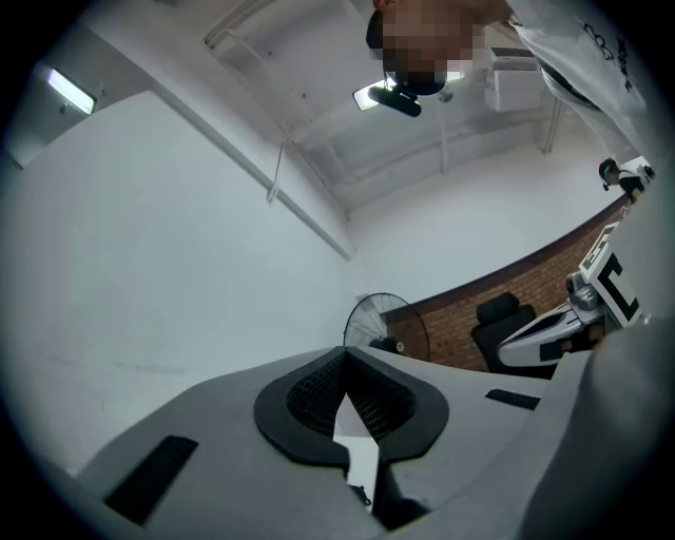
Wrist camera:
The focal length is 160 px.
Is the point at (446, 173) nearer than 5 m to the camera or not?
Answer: Yes.
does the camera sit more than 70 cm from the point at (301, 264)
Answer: Yes.
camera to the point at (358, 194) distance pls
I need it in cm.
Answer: 229.3 cm.
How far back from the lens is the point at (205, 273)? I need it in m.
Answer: 0.480 m.
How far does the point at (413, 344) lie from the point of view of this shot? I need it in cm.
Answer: 114.6 cm.
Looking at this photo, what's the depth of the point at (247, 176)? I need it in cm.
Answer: 84.2 cm.
